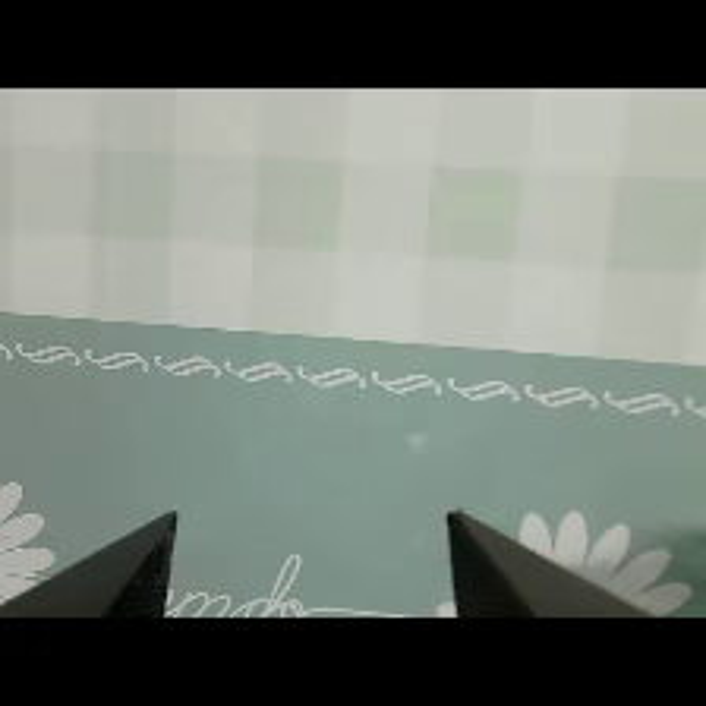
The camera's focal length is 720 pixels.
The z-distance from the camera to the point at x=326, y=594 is 36.2 cm.
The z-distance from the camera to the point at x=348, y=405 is 34.9 cm.
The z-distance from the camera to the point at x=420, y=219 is 33.3 cm.
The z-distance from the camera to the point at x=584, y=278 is 32.8 cm.
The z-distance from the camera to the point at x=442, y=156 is 32.8 cm.
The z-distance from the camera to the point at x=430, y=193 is 33.1 cm.
